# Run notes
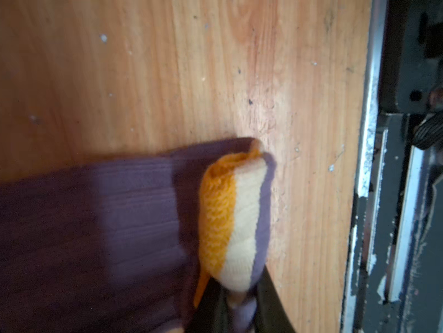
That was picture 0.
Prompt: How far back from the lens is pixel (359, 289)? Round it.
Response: 0.14 metres

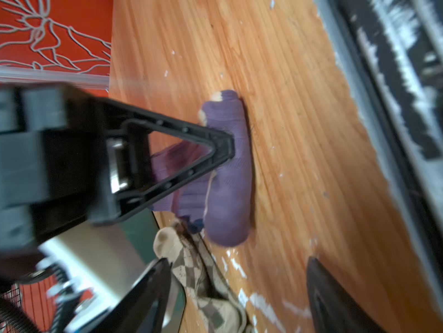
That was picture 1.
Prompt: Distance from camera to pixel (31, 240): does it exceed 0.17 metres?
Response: No

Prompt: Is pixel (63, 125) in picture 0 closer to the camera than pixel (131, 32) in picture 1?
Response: Yes

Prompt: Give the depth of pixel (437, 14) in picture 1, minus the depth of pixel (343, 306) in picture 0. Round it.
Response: -0.08 metres

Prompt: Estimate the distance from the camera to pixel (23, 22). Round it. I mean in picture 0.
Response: 0.07 metres

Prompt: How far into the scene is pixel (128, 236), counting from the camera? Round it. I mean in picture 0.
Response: 0.09 metres

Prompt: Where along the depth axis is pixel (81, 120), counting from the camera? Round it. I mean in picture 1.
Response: 0.09 metres

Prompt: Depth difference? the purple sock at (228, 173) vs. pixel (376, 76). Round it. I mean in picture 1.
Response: 0.06 metres

